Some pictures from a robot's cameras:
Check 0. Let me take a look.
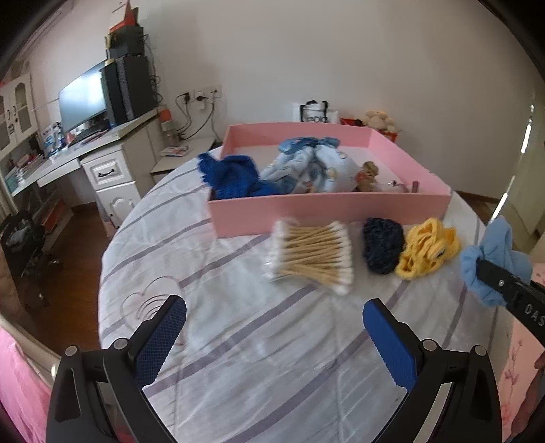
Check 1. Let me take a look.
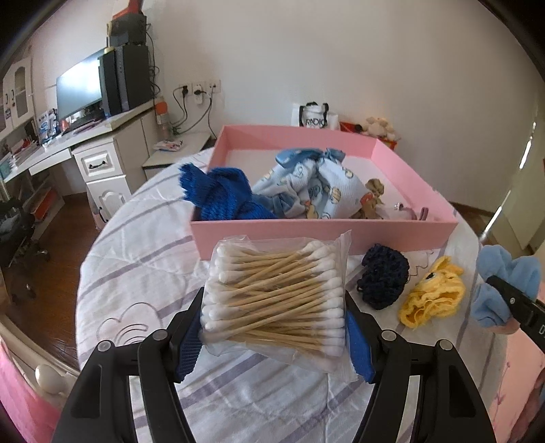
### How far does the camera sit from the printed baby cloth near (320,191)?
That's 21.0 cm.

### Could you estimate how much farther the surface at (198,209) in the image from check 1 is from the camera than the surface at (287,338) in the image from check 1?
8.8 cm farther.

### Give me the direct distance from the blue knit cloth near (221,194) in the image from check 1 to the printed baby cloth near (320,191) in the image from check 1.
roughly 9.7 cm

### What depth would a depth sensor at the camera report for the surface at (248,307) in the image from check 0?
Around 17.0 cm.

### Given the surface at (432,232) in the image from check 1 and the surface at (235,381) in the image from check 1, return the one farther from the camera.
My answer is the surface at (432,232) in the image from check 1.

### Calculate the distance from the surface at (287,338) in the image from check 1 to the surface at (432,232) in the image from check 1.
Just about 22.6 cm.

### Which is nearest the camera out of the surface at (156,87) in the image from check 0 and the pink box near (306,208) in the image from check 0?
The pink box near (306,208) in the image from check 0 is nearer the lens.

